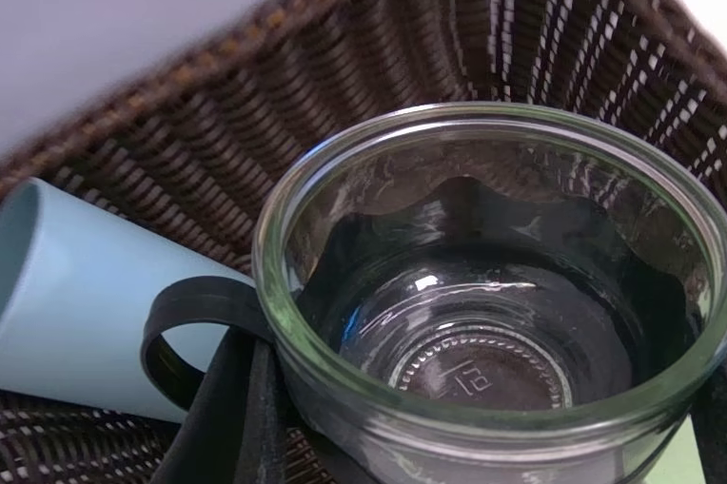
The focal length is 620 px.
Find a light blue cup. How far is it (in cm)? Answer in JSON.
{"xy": [69, 302], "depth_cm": 19.3}
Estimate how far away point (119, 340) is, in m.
0.207
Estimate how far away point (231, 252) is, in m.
0.309
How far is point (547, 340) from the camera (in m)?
0.138
